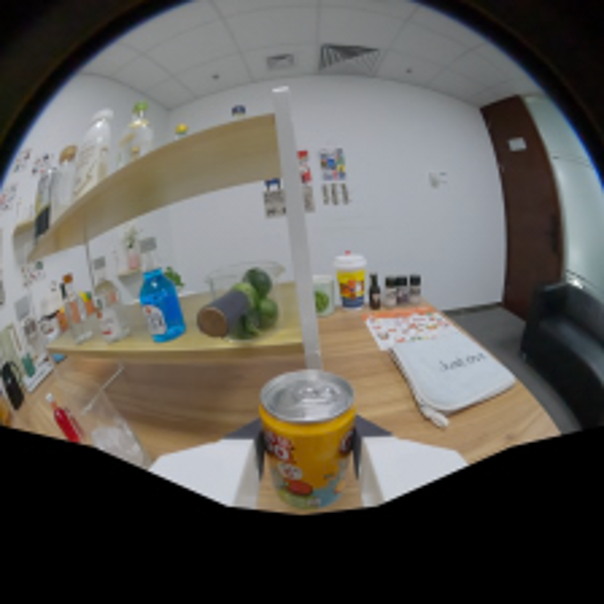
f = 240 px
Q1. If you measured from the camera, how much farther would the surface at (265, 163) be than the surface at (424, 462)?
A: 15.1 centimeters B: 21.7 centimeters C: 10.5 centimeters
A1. A

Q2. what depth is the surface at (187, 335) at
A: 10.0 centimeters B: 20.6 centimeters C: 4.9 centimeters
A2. B

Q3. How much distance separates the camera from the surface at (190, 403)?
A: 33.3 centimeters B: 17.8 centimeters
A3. A

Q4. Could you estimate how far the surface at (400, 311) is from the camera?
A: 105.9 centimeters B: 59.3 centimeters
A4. B

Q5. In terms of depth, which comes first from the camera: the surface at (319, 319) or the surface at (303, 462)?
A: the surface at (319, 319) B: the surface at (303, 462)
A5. B

